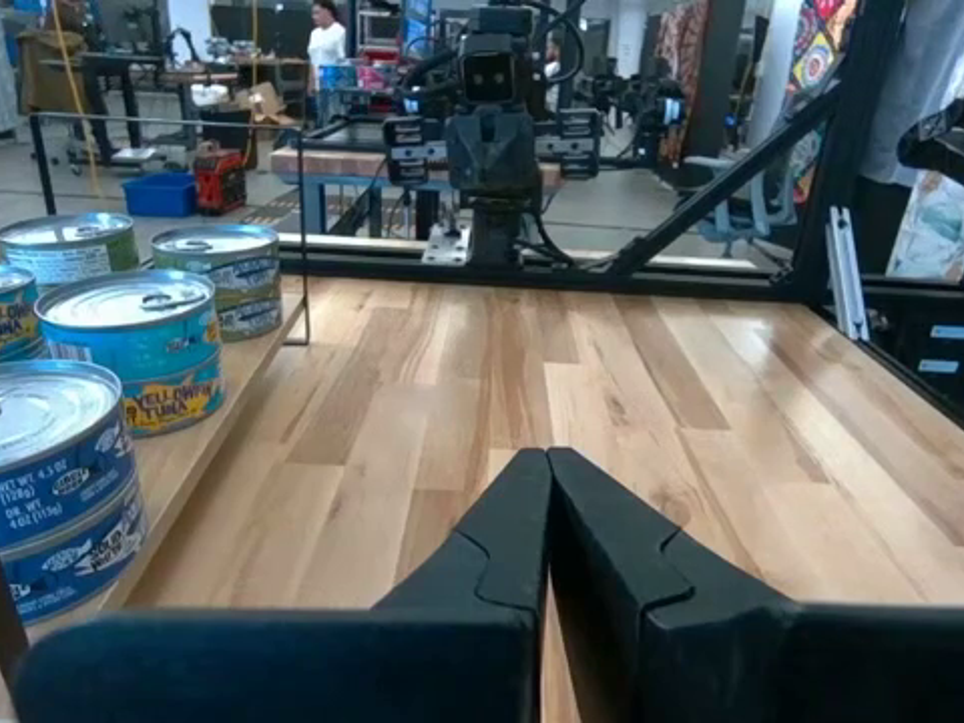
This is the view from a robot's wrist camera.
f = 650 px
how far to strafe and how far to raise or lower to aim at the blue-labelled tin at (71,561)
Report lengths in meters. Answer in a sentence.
To point right at the blue-labelled tin at (71,561), I need to shift 0.157 metres left and 0.085 metres down.
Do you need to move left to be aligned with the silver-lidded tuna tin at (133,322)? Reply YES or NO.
YES
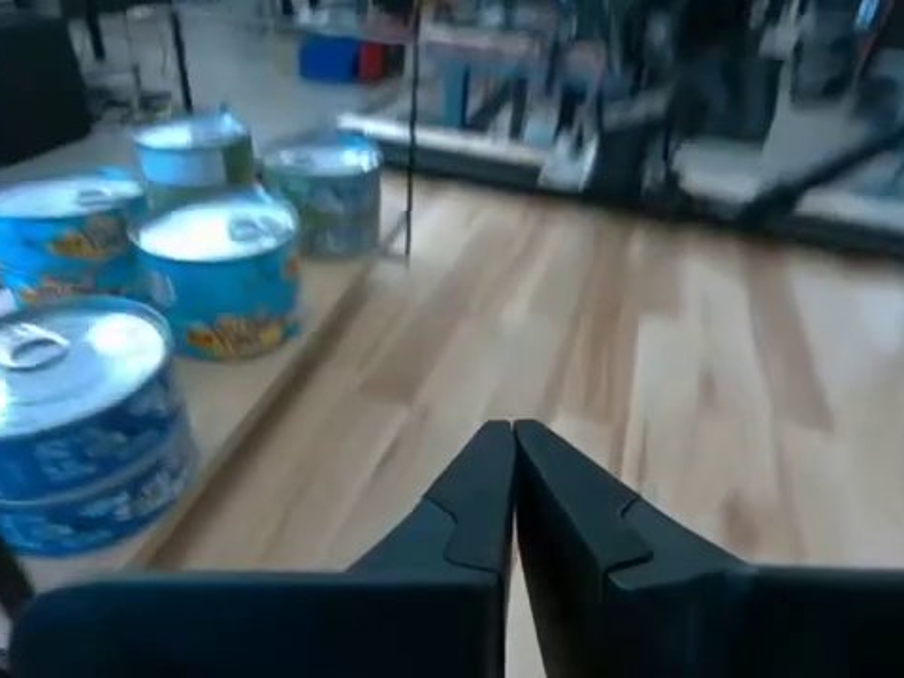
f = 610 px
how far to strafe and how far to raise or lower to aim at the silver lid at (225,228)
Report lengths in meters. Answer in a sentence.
To point right at the silver lid at (225,228), I need to shift 0.137 metres left and 0.003 metres up.
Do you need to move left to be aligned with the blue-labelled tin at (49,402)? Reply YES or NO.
YES
